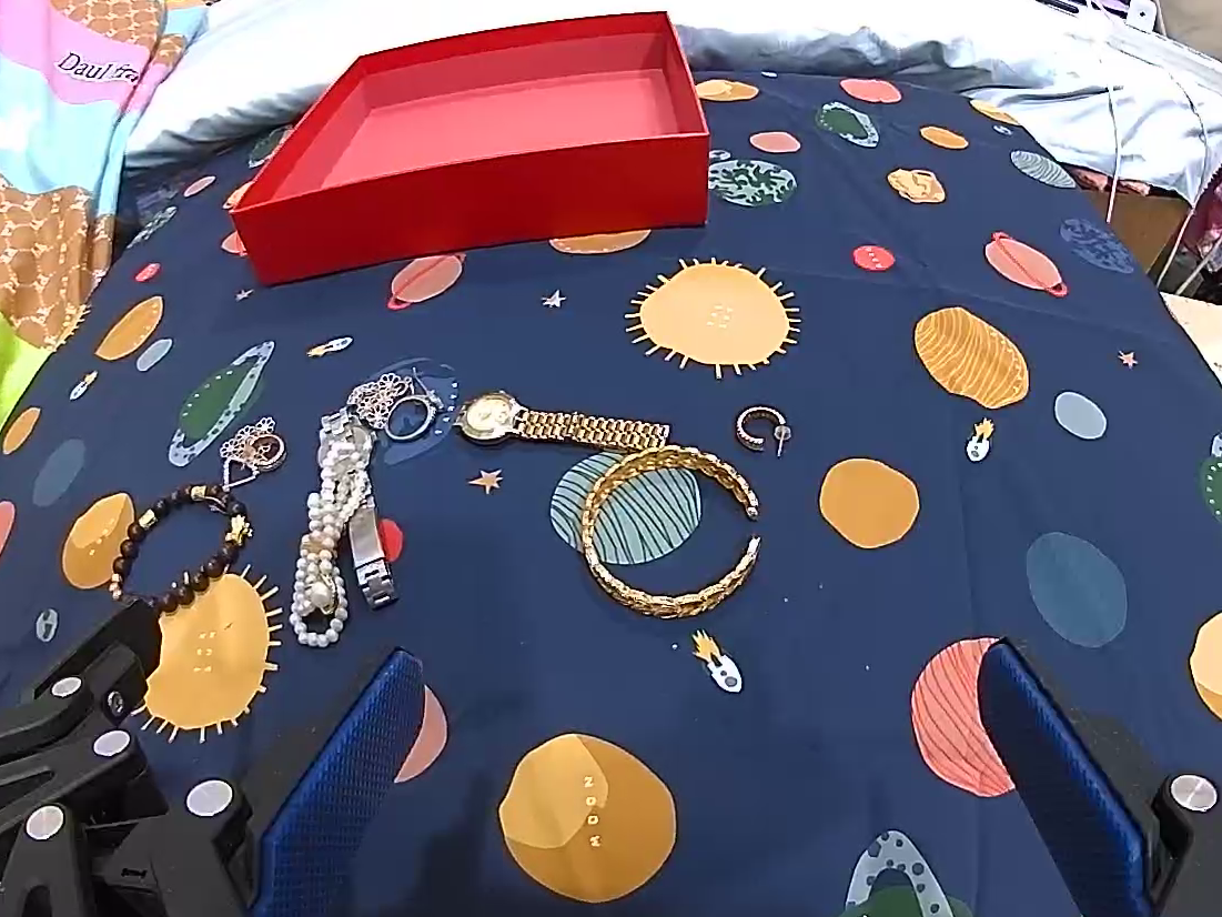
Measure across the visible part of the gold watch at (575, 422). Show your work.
Physical size ≈ 7.9 cm
Endpoints: (458, 415), (669, 428)
Size in the image = √((669 − 458)² + (428 − 415)²) = 211 px
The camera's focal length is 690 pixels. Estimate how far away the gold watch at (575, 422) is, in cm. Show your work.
Depth = focal length × physical size ÷ size in the image = 690 × 7.9 ÷ 211 = 25.8 cm
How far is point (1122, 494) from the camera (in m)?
0.228
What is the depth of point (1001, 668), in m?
0.101
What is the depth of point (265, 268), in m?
0.297
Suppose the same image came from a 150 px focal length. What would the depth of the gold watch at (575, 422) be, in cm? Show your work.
Depth = focal length × physical size ÷ size in the image = 150 × 7.9 ÷ 211 = 5.6 cm
